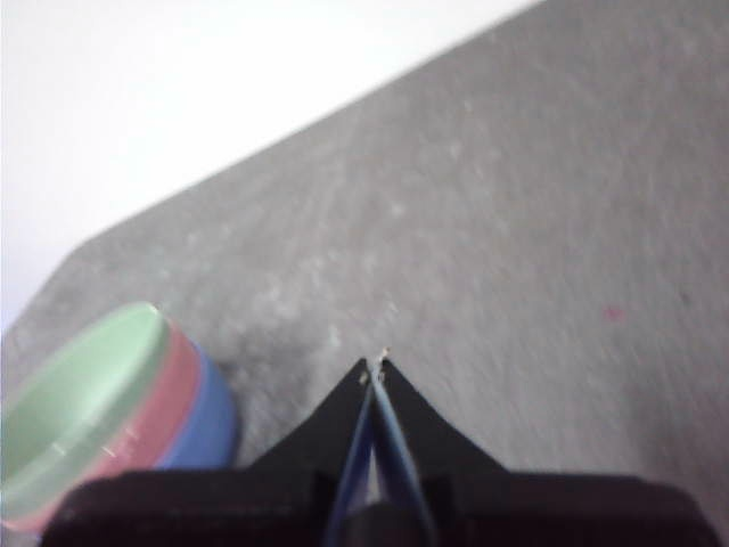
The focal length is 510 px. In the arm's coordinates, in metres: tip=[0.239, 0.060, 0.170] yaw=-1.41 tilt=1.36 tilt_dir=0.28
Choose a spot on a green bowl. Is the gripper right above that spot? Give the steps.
Green bowl: at (80, 393)
Going straight down, the gripper lands: below the picture
Error right in the picture ≈ -0.297 m
Error up in the picture ≈ 0.176 m
Picture right, in the arm's axes = (cos(yaw), sin(yaw)) = (cos(-1.41), sin(-1.41)) = (0.160, -0.987)
Picture up, in the arm's axes = (-sin(yaw), cos(yaw)) = (0.987, 0.160)
Move = error right · picture right + error up · picture up = -0.297 · (0.160, -0.987) + 0.176 · (0.987, 0.160) = (0.126, 0.321) m
New position = tip + move = (0.239, 0.060) + (0.126, 0.321) = (0.365, 0.381) m
Distance to move = √(0.126² + 0.321²) = 0.345 m
Lined up (within 0.02 m)? 0.345 ≥ 0.02, so no
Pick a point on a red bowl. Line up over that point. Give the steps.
Red bowl: at (144, 427)
Going straight down, the gripper lands: below the picture
Error right in the picture ≈ -0.181 m
Error up in the picture ≈ 0.093 m
Picture right, in the arm's axes = (cos(yaw), sin(yaw)) = (cos(-1.41), sin(-1.41)) = (0.160, -0.987)
Picture up, in the arm's axes = (-sin(yaw), cos(yaw)) = (0.987, 0.160)
Move = error right · picture right + error up · picture up = -0.181 · (0.160, -0.987) + 0.093 · (0.987, 0.160) = (0.063, 0.194) m
New position = tip + move = (0.239, 0.060) + (0.063, 0.194) = (0.302, 0.254) m
Distance to move = √(0.063² + 0.194²) = 0.204 m
Lined up to begin with (within 0.02 m)? 0.204 ≥ 0.02, so no
